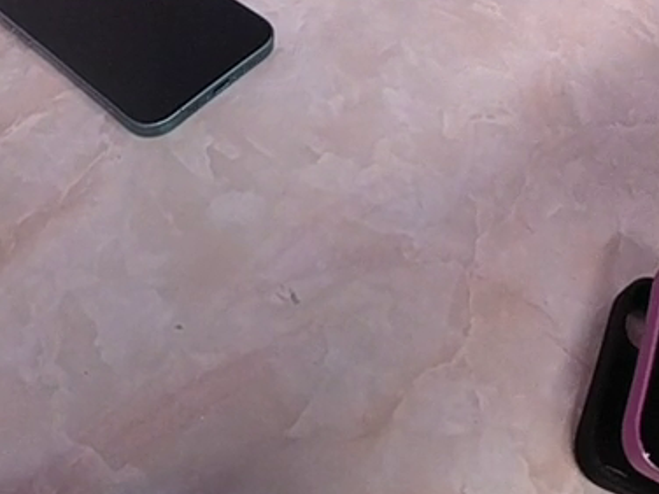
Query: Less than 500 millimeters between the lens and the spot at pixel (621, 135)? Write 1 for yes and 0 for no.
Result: 1
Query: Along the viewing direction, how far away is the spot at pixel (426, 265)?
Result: around 203 millimeters
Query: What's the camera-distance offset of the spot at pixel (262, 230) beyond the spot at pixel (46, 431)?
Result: around 37 millimeters
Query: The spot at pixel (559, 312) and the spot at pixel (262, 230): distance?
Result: around 104 millimeters
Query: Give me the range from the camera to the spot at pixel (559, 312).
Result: around 200 millimeters
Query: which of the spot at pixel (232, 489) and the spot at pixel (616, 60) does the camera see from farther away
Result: the spot at pixel (616, 60)
